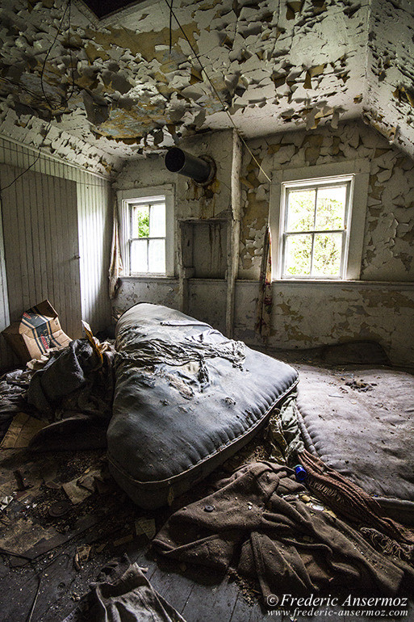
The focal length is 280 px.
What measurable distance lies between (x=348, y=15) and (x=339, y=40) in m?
0.25

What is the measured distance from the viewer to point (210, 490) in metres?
1.45

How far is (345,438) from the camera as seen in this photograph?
174 cm

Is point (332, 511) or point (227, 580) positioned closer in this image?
point (227, 580)

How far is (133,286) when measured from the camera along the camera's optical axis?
16.2ft

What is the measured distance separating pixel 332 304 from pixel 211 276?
1835mm

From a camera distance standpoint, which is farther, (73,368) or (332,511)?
(73,368)

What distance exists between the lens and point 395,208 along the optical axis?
11.0 feet

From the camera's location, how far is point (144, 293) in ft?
16.0

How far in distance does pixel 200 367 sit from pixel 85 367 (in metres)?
0.92

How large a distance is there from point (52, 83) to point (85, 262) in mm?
2324

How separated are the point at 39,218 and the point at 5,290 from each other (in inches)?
41.2

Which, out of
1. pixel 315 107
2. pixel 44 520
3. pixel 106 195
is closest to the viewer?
pixel 44 520

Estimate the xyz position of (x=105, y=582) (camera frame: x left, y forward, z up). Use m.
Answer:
(0.36, 0.97, -0.95)

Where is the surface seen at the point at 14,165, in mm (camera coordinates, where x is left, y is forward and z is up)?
(2337, 3340, 1765)

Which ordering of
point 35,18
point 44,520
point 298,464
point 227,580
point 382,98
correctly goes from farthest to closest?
1. point 382,98
2. point 35,18
3. point 298,464
4. point 44,520
5. point 227,580

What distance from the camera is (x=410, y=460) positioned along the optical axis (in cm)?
154

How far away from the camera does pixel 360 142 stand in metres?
3.43

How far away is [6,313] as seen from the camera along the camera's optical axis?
3.33 metres

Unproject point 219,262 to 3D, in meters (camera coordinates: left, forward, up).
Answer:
(-0.20, 4.32, 0.76)

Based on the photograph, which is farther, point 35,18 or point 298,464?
point 35,18

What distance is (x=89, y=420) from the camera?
6.36 ft

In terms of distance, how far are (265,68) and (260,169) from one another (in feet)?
4.76
